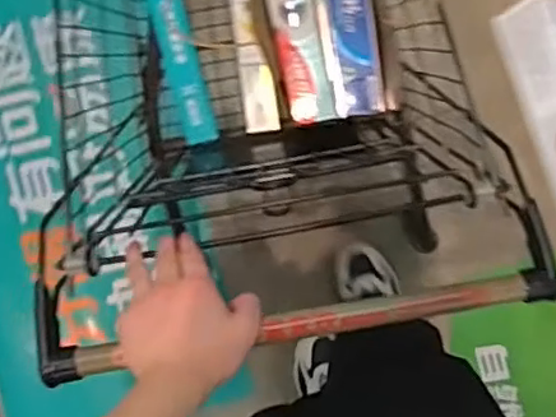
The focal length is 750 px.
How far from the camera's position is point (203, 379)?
588 mm

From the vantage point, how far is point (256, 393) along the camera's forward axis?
148.6 cm

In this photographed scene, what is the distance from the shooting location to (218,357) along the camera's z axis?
607mm

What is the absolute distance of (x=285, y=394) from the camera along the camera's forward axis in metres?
1.49

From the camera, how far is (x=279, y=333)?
0.66 metres

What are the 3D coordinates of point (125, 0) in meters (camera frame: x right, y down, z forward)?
(-0.205, -0.282, 1.075)

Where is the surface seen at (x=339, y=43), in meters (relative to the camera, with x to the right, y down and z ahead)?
(0.082, -0.207, 0.969)

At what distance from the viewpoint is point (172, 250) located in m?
0.69

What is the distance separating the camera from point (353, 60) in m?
0.96

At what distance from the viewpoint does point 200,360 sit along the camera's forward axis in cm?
59.9

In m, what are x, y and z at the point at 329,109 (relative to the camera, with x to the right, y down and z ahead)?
(0.071, -0.129, 0.999)

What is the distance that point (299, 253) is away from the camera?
4.934ft
